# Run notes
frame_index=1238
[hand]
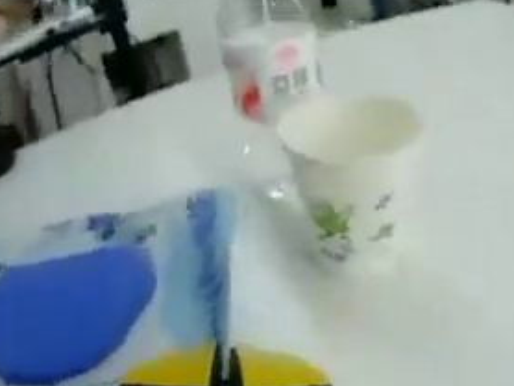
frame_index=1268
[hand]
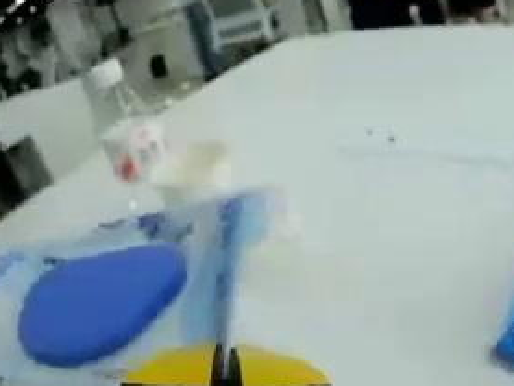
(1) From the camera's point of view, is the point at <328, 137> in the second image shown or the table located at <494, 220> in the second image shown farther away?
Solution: point at <328, 137> in the second image shown
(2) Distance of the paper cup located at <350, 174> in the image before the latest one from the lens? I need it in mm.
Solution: 161
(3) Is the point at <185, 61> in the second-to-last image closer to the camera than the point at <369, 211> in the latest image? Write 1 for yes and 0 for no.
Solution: 0
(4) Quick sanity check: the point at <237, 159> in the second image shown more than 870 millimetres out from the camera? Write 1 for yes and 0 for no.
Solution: 0
